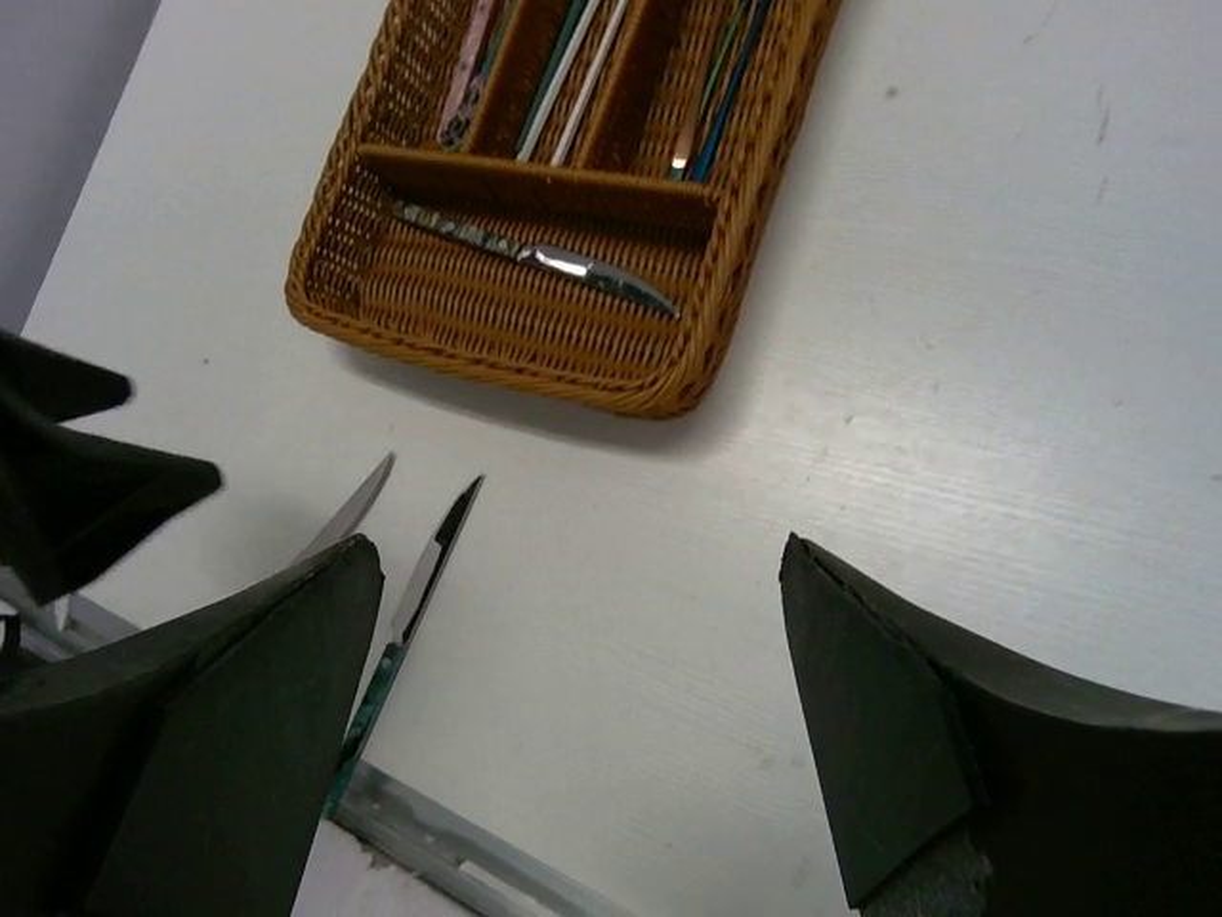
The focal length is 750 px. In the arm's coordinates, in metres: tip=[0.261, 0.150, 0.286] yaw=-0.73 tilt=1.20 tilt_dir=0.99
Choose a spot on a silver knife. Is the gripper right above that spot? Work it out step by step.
Silver knife: pixel (545, 258)
Where the gripper would land: (782, 636)
Error right in the picture ≈ -0.134 m
Error up in the picture ≈ 0.237 m
Picture right, in the arm's axes = (cos(yaw), sin(yaw)) = (cos(-0.73), sin(-0.73)) = (0.745, -0.667)
Picture up, in the arm's axes = (-sin(yaw), cos(yaw)) = (0.667, 0.745)
Move = error right * picture right + error up * picture up = -0.134 * (0.745, -0.667) + 0.237 * (0.667, 0.745) = (0.058, 0.266) m
Goal = tip + move = (0.261, 0.150) + (0.058, 0.266) = (0.319, 0.416) m
Length of the move = sqrt(0.058^2 + 0.266^2) = 0.272 m
Lined up (within 0.02 m)? 0.272 >= 0.02, so no
